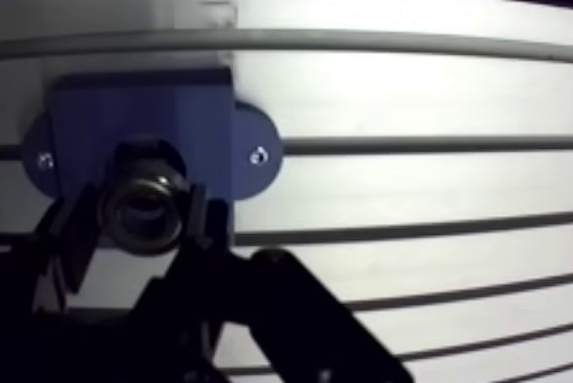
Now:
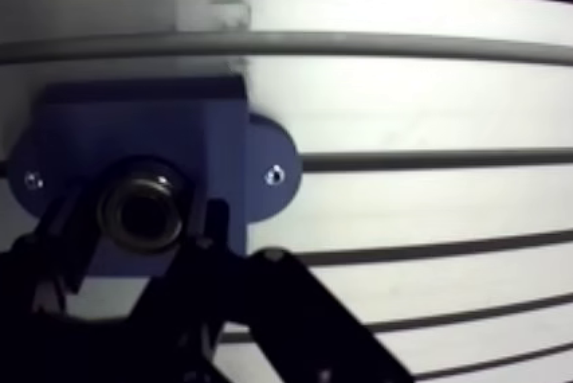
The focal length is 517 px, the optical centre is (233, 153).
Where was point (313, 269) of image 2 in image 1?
[298, 252]
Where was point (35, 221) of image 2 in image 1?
[47, 201]
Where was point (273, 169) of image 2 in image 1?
[257, 151]
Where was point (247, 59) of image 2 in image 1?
[234, 53]
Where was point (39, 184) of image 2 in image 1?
[50, 165]
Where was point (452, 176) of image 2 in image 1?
[423, 161]
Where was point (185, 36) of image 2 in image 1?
[179, 33]
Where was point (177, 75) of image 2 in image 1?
[173, 68]
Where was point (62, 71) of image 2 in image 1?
[72, 64]
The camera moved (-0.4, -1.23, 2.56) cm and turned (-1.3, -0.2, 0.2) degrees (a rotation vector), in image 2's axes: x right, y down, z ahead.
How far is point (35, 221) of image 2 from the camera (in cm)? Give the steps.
Match in image 1: (47, 201)
Lens distortion: too large to triangulate
Depth by eye ≈ 21.6 cm
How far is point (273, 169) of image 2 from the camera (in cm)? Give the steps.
Match in image 1: (257, 151)
Lens distortion: small
With the camera's turn undone = (257, 151) rotated by (1.3, 0.2, -0.2) degrees = (259, 139)
Parallax in y = 139 − 169 = -30 px
Pixels from centre = 139 − 153 = -14 px
Depth = (focal length × move down − pixels from centre × move ahead) ÷ parallax = (517 × (-1.23) − (-14) × 2.56) ÷ (-30) = (-635.91 − (-35.84)) ÷ (-30) = -600.07 ÷ (-30) = 20.0 cm
